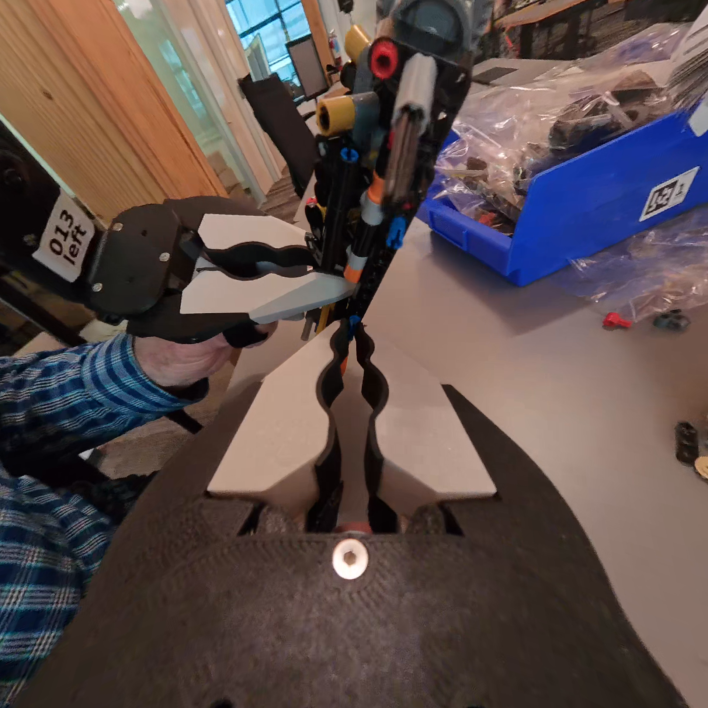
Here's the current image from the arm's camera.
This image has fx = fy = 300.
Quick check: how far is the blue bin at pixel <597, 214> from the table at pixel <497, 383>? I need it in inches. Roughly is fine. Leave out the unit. 6
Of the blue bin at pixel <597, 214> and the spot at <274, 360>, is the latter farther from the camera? Yes
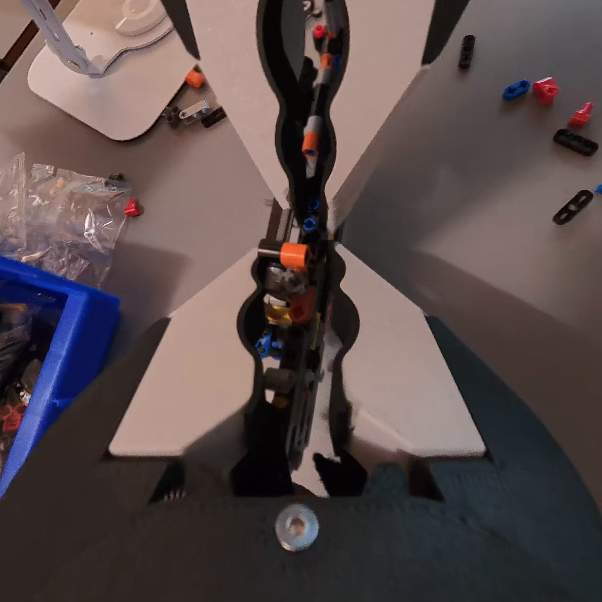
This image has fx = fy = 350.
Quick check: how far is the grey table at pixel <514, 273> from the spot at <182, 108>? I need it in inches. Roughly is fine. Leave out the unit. 11
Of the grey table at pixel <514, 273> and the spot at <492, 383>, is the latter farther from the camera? No
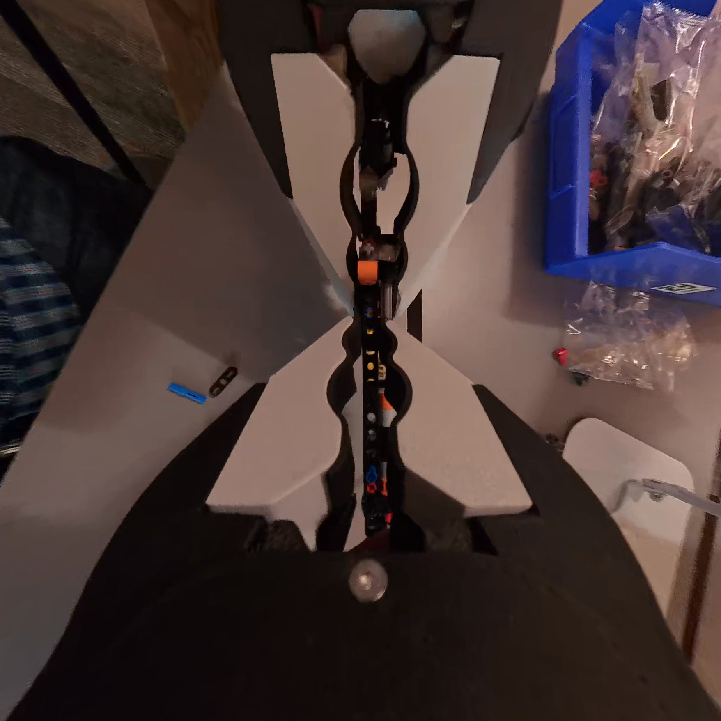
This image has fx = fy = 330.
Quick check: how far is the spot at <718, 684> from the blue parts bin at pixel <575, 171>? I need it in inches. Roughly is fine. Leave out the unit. 21
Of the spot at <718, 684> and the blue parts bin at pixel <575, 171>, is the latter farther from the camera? No
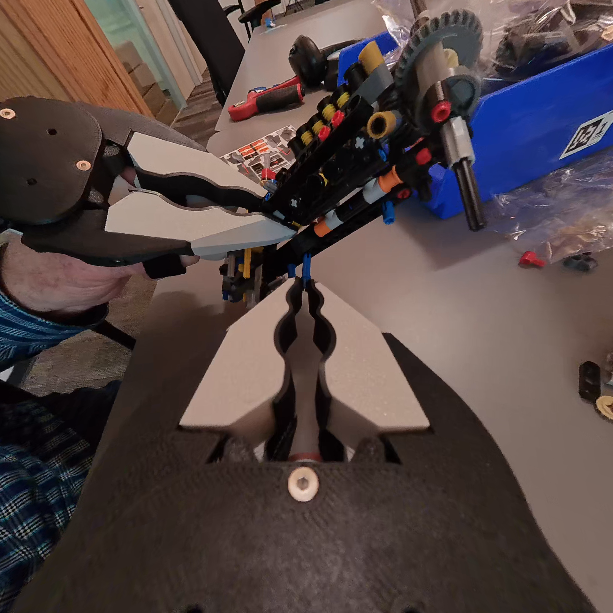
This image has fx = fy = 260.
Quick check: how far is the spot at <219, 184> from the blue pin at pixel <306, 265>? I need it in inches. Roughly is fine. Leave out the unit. 3
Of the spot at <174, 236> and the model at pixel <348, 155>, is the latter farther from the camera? No
